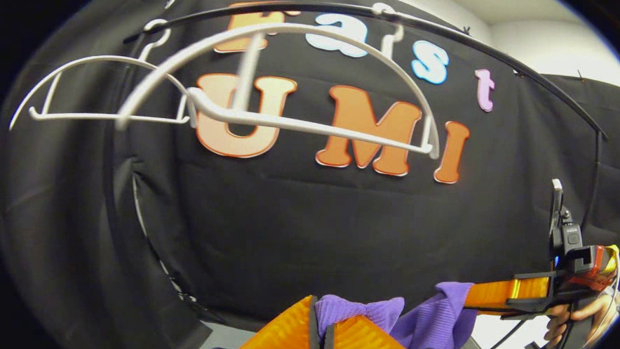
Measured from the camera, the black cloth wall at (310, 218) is eighty centimetres away.
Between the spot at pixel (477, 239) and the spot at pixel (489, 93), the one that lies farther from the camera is the spot at pixel (477, 239).
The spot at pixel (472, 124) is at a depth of seventy-three centimetres.
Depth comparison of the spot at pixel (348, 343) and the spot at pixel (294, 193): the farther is the spot at pixel (294, 193).
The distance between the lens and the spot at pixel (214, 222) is seventy-seven centimetres.
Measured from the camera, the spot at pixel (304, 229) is eighty centimetres away.
